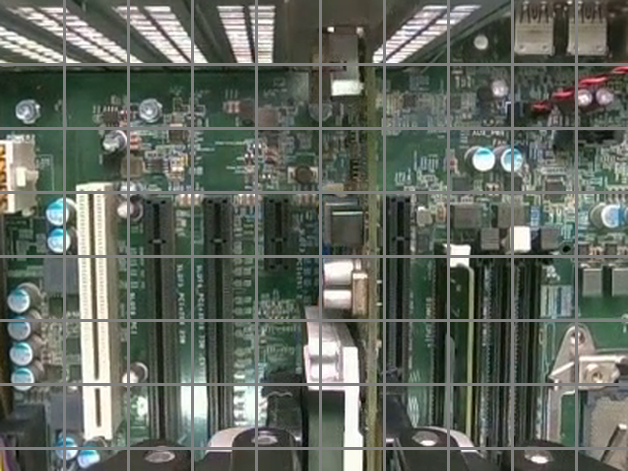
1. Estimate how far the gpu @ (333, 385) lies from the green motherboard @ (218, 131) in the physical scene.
approximately 4.4 inches
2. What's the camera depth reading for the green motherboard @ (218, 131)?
approximately 8.4 inches
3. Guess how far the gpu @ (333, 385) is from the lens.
approximately 5.1 inches
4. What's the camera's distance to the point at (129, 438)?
approximately 8.7 inches
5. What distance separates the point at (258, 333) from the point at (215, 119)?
approximately 3.0 inches
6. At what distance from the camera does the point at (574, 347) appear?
approximately 9.0 inches
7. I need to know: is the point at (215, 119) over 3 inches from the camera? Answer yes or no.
yes
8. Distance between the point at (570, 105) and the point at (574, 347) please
approximately 3.4 inches
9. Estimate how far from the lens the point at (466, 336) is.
approximately 8.7 inches
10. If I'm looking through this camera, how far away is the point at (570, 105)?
approximately 8.4 inches
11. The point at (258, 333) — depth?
approximately 8.7 inches
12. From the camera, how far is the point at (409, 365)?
approximately 8.8 inches
